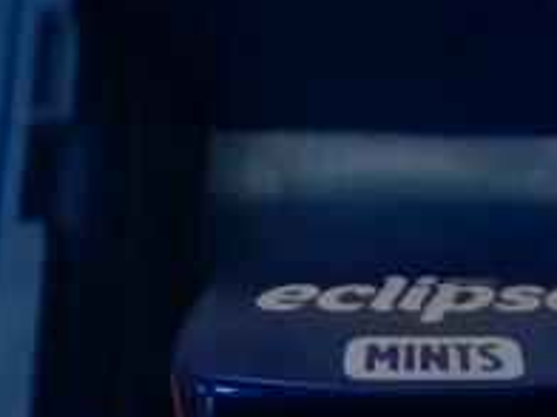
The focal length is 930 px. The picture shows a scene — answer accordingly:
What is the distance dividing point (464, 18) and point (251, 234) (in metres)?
0.076

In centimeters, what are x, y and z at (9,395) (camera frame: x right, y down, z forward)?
(-3.4, 2.5, 12.8)

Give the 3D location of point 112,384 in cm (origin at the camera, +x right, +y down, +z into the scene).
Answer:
(-2.6, 2.9, 15.7)

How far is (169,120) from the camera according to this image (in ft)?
0.612

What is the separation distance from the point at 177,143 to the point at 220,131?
22 millimetres

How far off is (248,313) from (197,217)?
0.418ft

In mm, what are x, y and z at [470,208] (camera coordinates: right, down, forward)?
(43, 0, 202)

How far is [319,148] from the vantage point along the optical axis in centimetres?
20.9

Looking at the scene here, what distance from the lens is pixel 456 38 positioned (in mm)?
158

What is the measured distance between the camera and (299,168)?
8.20 inches

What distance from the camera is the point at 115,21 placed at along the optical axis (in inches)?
6.13

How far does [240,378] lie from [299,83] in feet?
0.388

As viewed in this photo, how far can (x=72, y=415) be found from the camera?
0.141m

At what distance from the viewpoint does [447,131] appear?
20.4cm

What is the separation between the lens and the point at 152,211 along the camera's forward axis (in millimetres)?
176

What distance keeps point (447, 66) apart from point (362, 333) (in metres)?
0.104

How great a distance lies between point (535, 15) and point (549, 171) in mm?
61

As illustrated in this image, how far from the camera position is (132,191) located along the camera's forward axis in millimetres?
166
